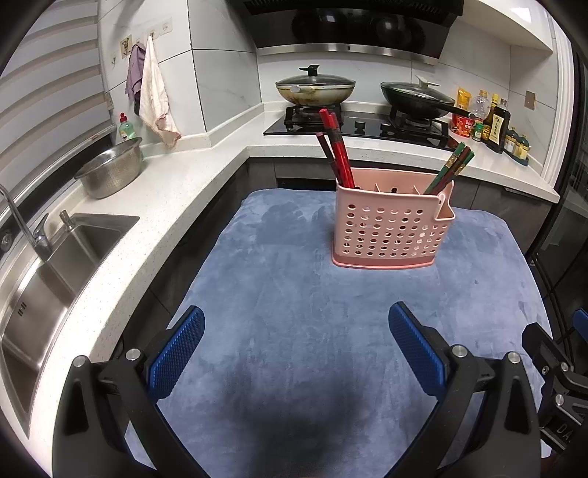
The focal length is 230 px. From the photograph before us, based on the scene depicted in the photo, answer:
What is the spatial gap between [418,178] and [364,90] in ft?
3.022

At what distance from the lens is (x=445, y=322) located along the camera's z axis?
0.263m

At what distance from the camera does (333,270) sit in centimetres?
35.7

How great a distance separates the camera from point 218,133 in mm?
699

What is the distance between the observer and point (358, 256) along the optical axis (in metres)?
0.341

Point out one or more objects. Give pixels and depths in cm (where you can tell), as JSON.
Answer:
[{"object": "sink", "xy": [55, 265]}, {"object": "white counter", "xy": [176, 191], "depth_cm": 46.9}, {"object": "pink perforated utensil holder", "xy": [391, 228], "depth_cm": 29.2}, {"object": "steel colander", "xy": [112, 167], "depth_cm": 47.3}, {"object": "blue cloth", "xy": [294, 294], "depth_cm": 32.9}]

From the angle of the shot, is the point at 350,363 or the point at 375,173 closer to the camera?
the point at 350,363

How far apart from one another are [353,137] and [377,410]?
71.5cm

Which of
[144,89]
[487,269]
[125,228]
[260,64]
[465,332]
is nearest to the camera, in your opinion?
[465,332]

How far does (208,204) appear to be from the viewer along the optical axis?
49.3cm

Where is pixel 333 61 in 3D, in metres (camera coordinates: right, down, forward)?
(0.191, -0.873, 0.848)

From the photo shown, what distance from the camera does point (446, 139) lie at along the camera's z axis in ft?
2.197

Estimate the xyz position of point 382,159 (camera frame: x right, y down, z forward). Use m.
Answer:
(0.256, -0.233, 0.599)

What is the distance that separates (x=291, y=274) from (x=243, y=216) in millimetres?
188

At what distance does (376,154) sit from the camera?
596 millimetres

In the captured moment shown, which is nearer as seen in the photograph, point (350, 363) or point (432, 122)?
point (350, 363)

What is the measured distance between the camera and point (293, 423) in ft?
0.638

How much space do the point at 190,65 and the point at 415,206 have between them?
28.46 inches
